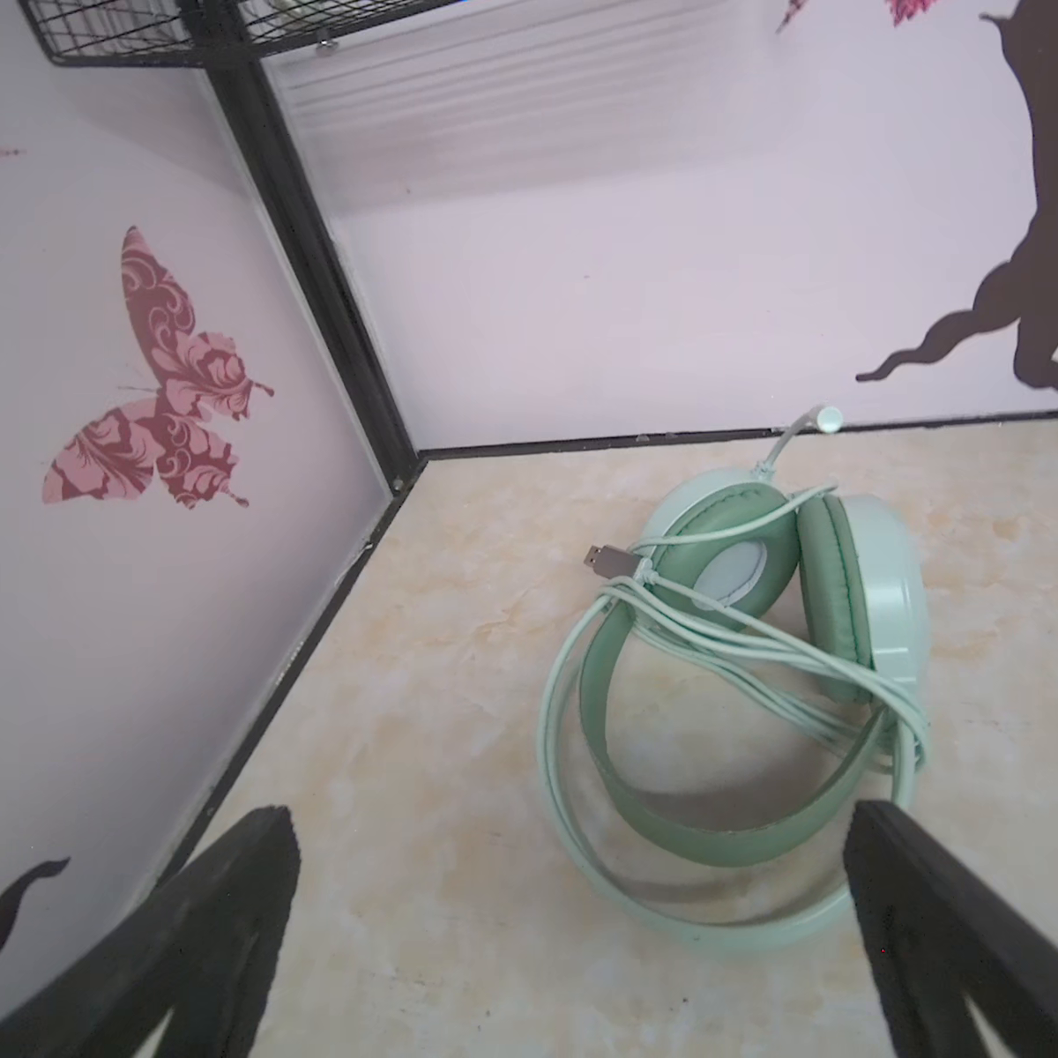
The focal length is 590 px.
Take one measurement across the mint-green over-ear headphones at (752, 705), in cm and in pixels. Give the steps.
Physical size ≈ 20.0 cm
Opposite edges: (554, 819), (925, 607)
Size in the image = √((925 − 554)² + (819 − 607)²) = 427 px
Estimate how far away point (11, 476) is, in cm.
32.0
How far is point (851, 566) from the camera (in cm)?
27.0
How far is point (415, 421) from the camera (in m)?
0.63
